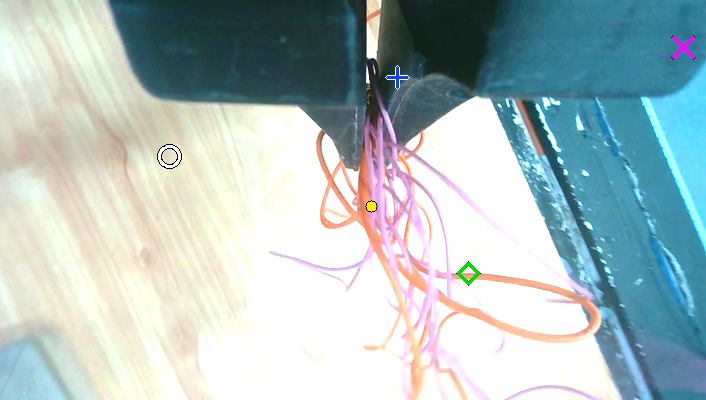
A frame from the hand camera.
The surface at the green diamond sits 25.6 cm from the camera.
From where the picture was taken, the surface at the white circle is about 20.2 cm away.
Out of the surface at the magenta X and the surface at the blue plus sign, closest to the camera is the surface at the magenta X.
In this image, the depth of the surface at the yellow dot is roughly 11.9 cm.
